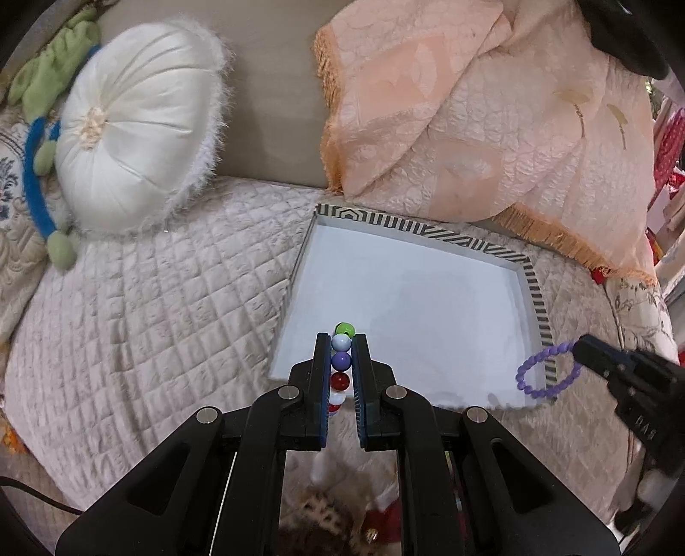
Query: how much further is the spot at pixel (182, 282) than the spot at pixel (361, 452) from the cam
Report lengths in inches. Leave out the unit.
Result: 3.4
Query: Is the spot at pixel (418, 411) farther from the camera than the spot at pixel (430, 175), or is it the other way around?
Result: spot at pixel (430, 175)
Query: i need the depth for the spot at pixel (294, 74)
Report lengths in inches. Leave out the unit.
Result: 12.1
Query: Can you estimate how far the spot at pixel (418, 411) is from the spot at pixel (182, 282)? Report lengths in inches. Leave out the unit.
Result: 12.6
Query: Is it the spot at pixel (454, 238) or the spot at pixel (150, 291) that's closer to the camera?
Result: spot at pixel (150, 291)
Query: distance from the spot at pixel (430, 175) to the spot at pixel (294, 74)? Report lengths in inches. Leave out the unit.
Result: 10.3
Query: How far are the spot at pixel (361, 452) and the spot at pixel (150, 291) from each other? Report lengths in inches. Leave out the unit.
Result: 12.3
